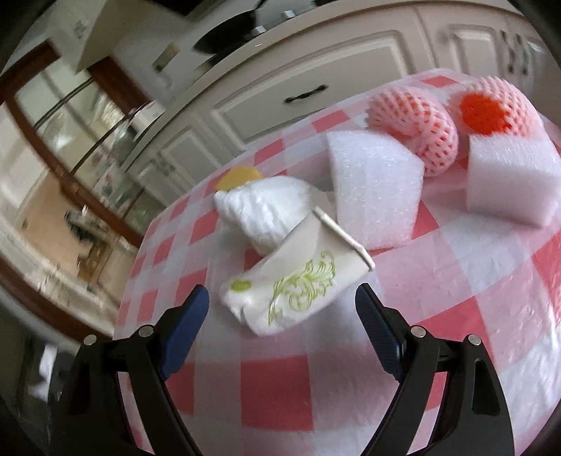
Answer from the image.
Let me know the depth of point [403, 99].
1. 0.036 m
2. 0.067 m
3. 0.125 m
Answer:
3. 0.125 m
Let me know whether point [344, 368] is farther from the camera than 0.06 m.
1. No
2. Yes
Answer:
2. Yes
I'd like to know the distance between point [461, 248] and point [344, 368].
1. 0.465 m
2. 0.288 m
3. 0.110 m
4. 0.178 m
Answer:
3. 0.110 m
